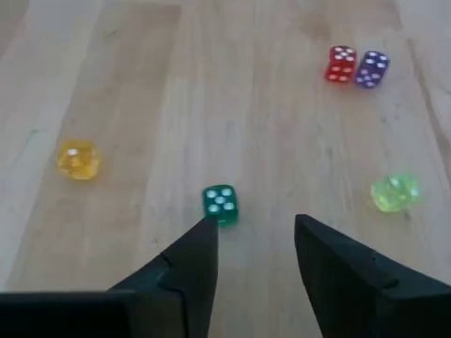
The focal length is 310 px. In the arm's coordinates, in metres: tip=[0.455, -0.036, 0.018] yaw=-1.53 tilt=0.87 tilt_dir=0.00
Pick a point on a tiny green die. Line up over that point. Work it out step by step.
Tiny green die: pixel (221, 204)
Spot straight below the gripper: (250, 240)
Error right in the image: about -0.013 m
Error up in the image: about 0.011 m
Image right, in the arm's axes = (cos(yaw), sin(yaw)) = (cos(-1.53), sin(-1.53)) = (0.041, -0.999)
Image up, in the arm's axes = (-sin(yaw), cos(yaw)) = (0.999, 0.041)
Move = error right * image right + error up * image up = -0.013 * (0.041, -0.999) + 0.011 * (0.999, 0.041) = (0.010, 0.013) m
Goal = tip + move = (0.455, -0.036) + (0.010, 0.013) = (0.465, -0.023) m
Length of the move = sqrt(0.010^2 + 0.013^2) = 0.016 m
Lined up already (within 0.02 m)? 0.016 < 0.02, so yes
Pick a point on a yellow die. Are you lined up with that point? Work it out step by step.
Yellow die: pixel (77, 160)
Spot straight below the gripper: (250, 240)
Error right in the image: about -0.074 m
Error up in the image: about 0.031 m
Image right, in the arm's axes = (cos(yaw), sin(yaw)) = (cos(-1.53), sin(-1.53)) = (0.041, -0.999)
Image up, in the arm's axes = (-sin(yaw), cos(yaw)) = (0.999, 0.041)
Move = error right * image right + error up * image up = -0.074 * (0.041, -0.999) + 0.031 * (0.999, 0.041) = (0.028, 0.075) m
Goal = tip + move = (0.455, -0.036) + (0.028, 0.075) = (0.483, 0.039) m
Length of the move = sqrt(0.028^2 + 0.075^2) = 0.080 m
Lined up (within 0.02 m)? 0.080 >= 0.02, so no
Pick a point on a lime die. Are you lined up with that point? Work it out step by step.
Lime die: pixel (394, 192)
Spot straight below the gripper: (250, 240)
Error right in the image: about 0.059 m
Error up in the image: about 0.018 m
Image right, in the arm's axes = (cos(yaw), sin(yaw)) = (cos(-1.53), sin(-1.53)) = (0.041, -0.999)
Image up, in the arm's axes = (-sin(yaw), cos(yaw)) = (0.999, 0.041)
Move = error right * image right + error up * image up = 0.059 * (0.041, -0.999) + 0.018 * (0.999, 0.041) = (0.020, -0.058) m
Goal = tip + move = (0.455, -0.036) + (0.020, -0.058) = (0.475, -0.094) m
Length of the move = sqrt(0.020^2 + (-0.058)^2) = 0.061 m
Lined up (within 0.02 m)? 0.061 >= 0.02, so no
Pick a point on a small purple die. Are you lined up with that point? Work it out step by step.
Small purple die: pixel (371, 68)
Spot straight below the gripper: (250, 240)
Error right in the image: about 0.062 m
Error up in the image: about 0.084 m
Image right, in the arm's axes = (cos(yaw), sin(yaw)) = (cos(-1.53), sin(-1.53)) = (0.041, -0.999)
Image up, in the arm's axes = (-sin(yaw), cos(yaw)) = (0.999, 0.041)
Move = error right * image right + error up * image up = 0.062 * (0.041, -0.999) + 0.084 * (0.999, 0.041) = (0.086, -0.058) m
Goal = tip + move = (0.455, -0.036) + (0.086, -0.058) = (0.541, -0.094) m
Length of the move = sqrt(0.086^2 + (-0.058)^2) = 0.104 m
Lined up (within 0.02 m)? 0.104 >= 0.02, so no
